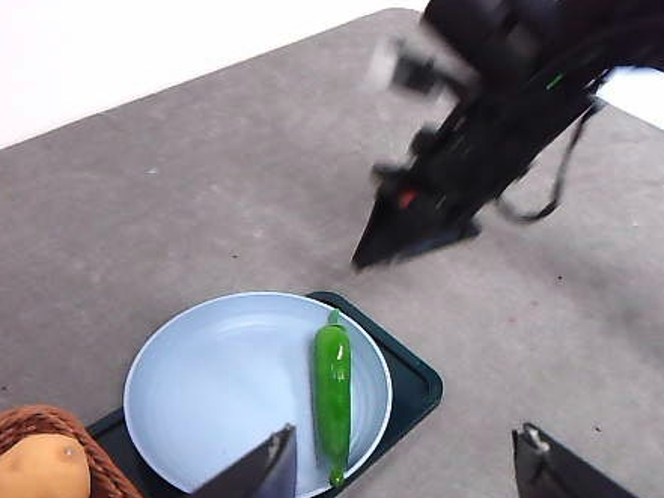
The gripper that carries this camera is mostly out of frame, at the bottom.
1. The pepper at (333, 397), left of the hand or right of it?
left
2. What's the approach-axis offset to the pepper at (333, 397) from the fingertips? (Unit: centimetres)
37.4
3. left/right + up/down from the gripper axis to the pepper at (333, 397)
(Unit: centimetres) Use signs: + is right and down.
-6.0, 18.1
